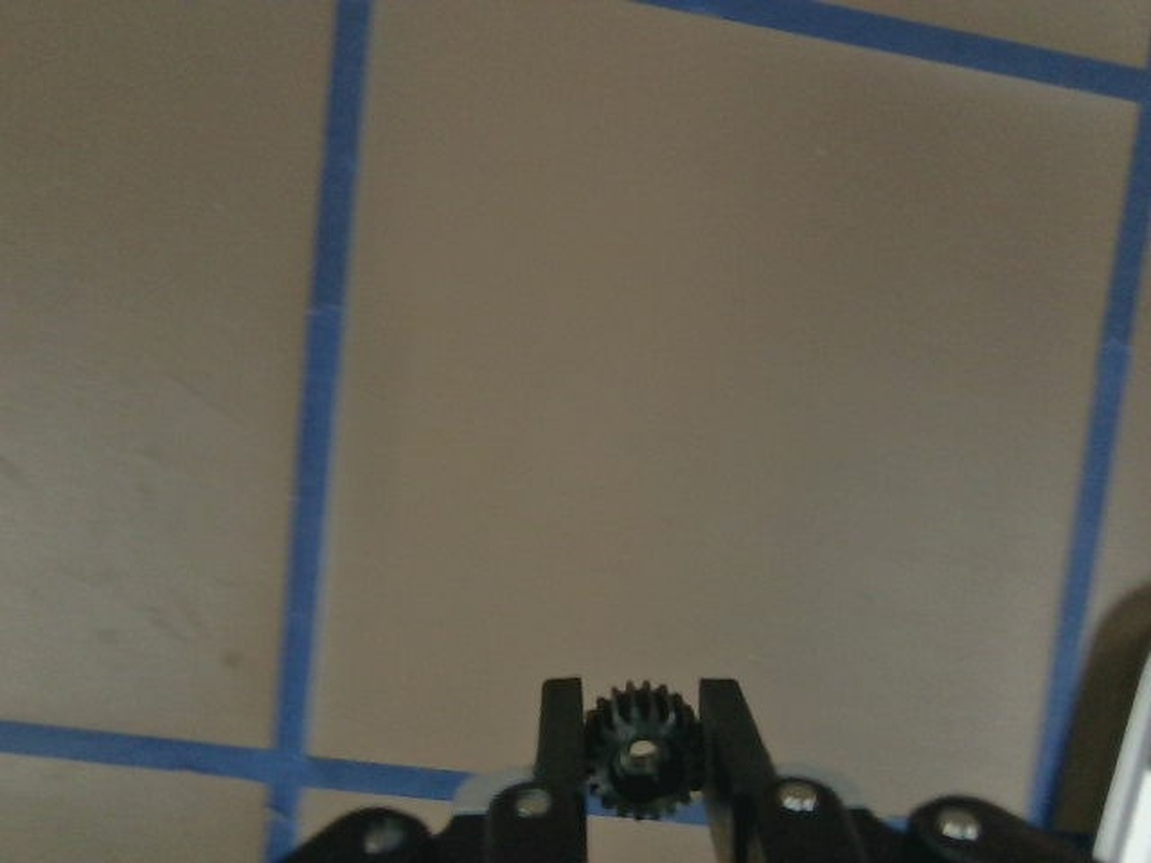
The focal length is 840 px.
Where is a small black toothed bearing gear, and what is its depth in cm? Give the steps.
Position in the image: (641, 732)
Opposite edges: (637, 688), (650, 817)
Size in pixels = √((650 − 637)² + (817 − 688)²) = 130 px
Real size ≈ 2.0 cm
Distance = focal length × real size ÷ size in pixels = 840 × 2.0 ÷ 130 = 12.9 cm
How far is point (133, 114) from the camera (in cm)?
23.0
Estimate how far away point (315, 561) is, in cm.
24.8
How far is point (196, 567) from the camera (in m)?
0.245
